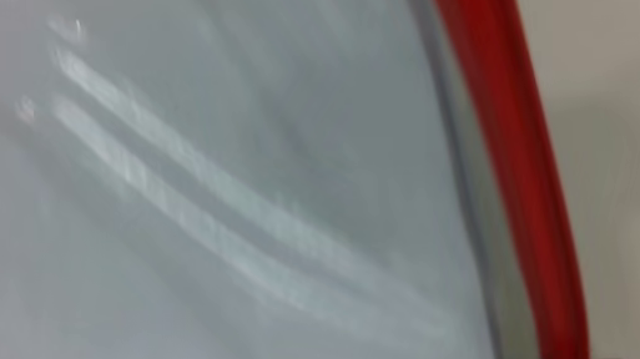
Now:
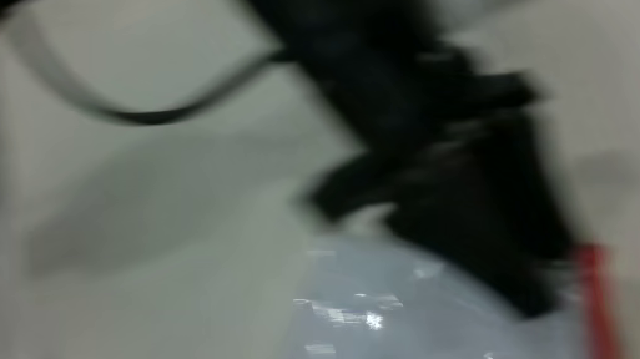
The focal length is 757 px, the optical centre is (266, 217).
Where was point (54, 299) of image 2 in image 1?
out of view
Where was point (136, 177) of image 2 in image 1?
out of view
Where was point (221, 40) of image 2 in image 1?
out of view
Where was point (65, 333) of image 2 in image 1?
out of view
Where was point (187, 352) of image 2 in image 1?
out of view
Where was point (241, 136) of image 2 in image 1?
out of view
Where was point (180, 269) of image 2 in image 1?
out of view
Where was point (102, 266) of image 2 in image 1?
out of view
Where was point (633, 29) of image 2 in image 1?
out of view
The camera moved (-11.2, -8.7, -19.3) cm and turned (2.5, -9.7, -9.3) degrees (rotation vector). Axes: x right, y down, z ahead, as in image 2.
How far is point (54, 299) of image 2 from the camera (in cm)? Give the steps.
Same point in image 1: out of view, so can't triangulate
Depth by eye: about 56.6 cm
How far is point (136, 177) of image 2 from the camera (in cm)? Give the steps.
Same point in image 1: out of view, so can't triangulate
Depth by eye: about 59.4 cm
